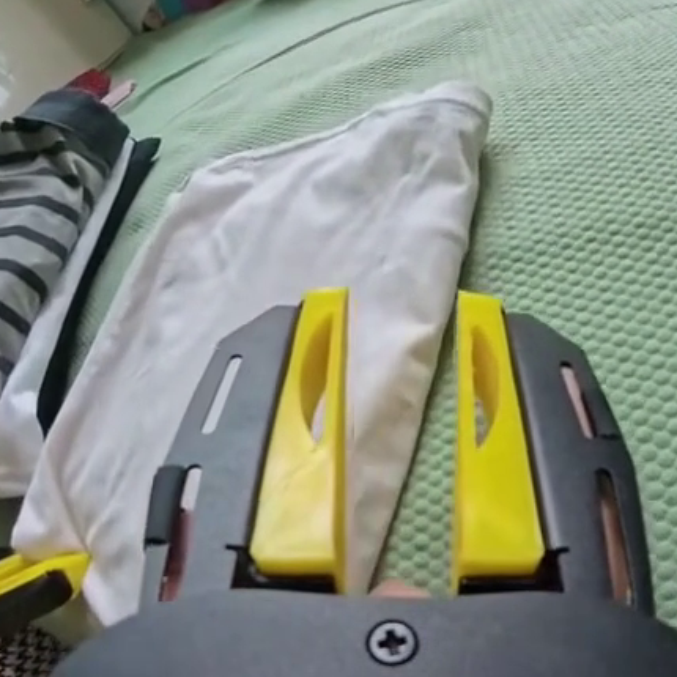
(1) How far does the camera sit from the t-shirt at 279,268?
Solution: Roughly 0.292 m.
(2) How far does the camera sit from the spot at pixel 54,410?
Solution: Roughly 0.372 m.
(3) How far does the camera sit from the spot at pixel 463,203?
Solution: Roughly 0.241 m.
